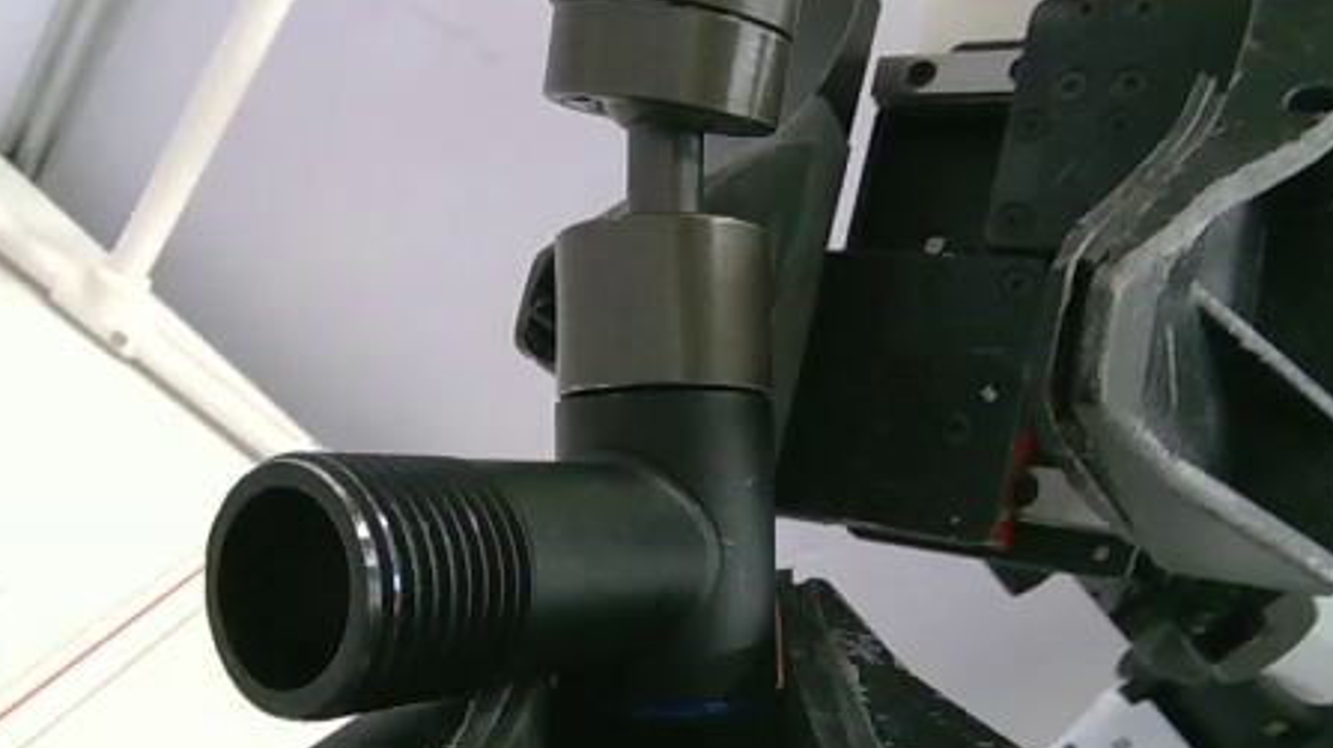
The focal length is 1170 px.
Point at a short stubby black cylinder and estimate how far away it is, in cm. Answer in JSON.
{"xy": [377, 582], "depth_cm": 8.5}
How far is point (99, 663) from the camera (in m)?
0.578
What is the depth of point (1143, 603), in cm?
31.5
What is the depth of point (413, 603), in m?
0.087
